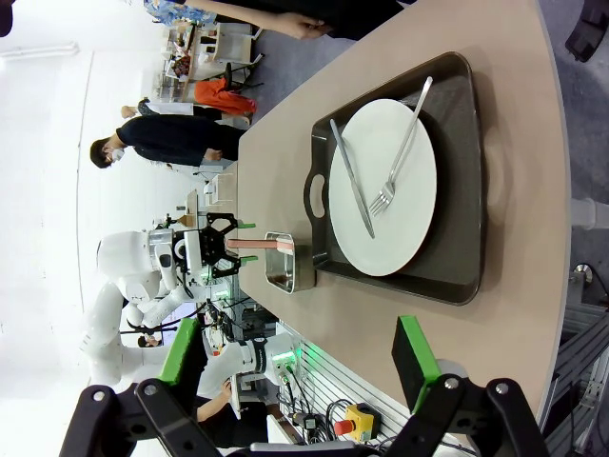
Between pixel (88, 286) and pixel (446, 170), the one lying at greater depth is pixel (88, 286).
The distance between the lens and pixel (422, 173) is 411 mm.
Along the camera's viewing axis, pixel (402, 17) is 446 mm out.
